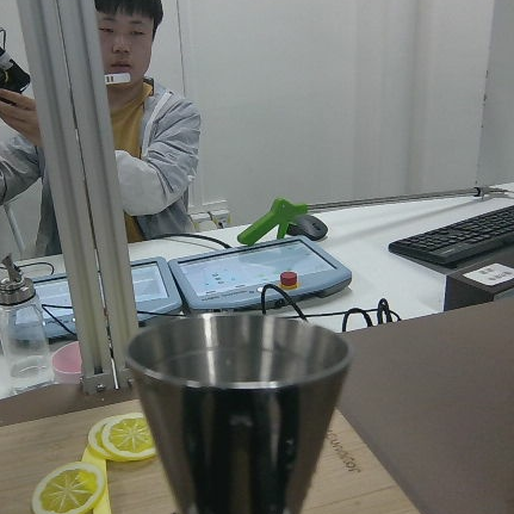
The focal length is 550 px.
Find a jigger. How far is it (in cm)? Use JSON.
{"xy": [239, 391], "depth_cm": 13.9}
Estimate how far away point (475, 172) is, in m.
2.102
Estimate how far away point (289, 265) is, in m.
1.035
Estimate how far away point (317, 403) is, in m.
0.144
